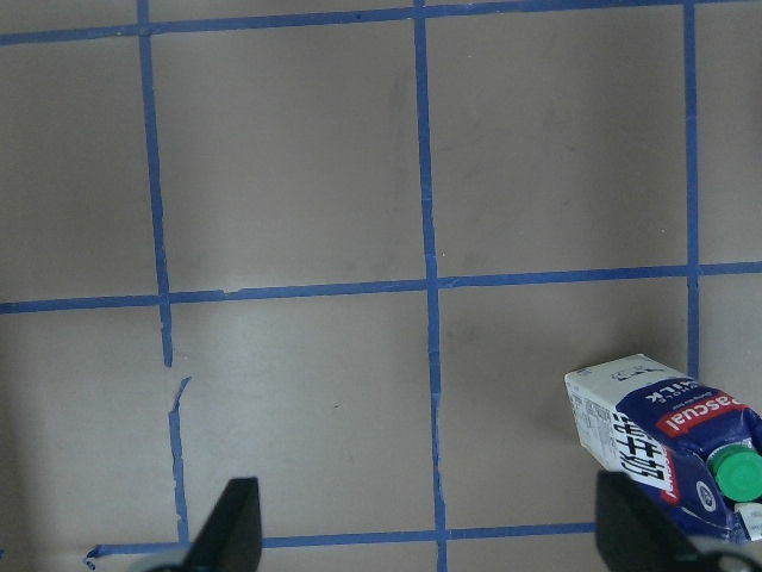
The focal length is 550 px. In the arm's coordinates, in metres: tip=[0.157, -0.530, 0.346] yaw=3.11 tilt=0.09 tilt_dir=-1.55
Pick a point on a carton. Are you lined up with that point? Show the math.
Carton: at (649, 426)
Spot straight below the gripper: (400, 340)
Error right in the image ≈ 0.159 m
Error up in the image ≈ -0.041 m
Image right, in the arm's axes = (cos(yaw), sin(yaw)) = (cos(3.11), sin(3.11)) = (-1.000, 0.032)
Image up, in the arm's axes = (-sin(yaw), cos(yaw)) = (-0.032, -1.000)
Move = error right × image right + error up × image up = 0.159 × (-1.000, 0.032) + (-0.041) × (-0.032, -1.000) = (-0.158, 0.046) m
Goal = tip + move = (0.157, -0.530) + (-0.158, 0.046) = (-0.001, -0.484) m
Length of the move = √((-0.158)² + 0.046²) = 0.165 m
Lined up (within 0.02 m)? 0.165 ≥ 0.02, so no
